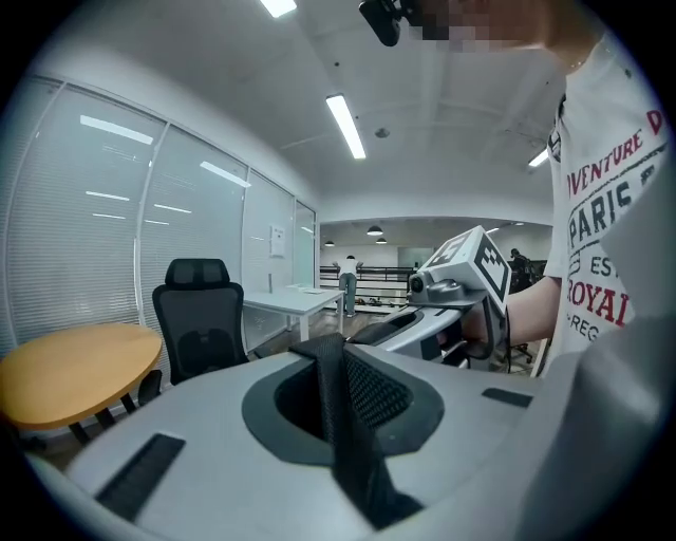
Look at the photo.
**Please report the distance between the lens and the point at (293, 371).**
7.0 centimeters.

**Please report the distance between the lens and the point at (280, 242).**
240.4 centimeters.

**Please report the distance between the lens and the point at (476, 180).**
244.6 centimeters.

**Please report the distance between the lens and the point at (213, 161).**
123.3 centimeters.

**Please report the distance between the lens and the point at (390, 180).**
307.2 centimeters.

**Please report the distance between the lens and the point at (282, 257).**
246.1 centimeters.

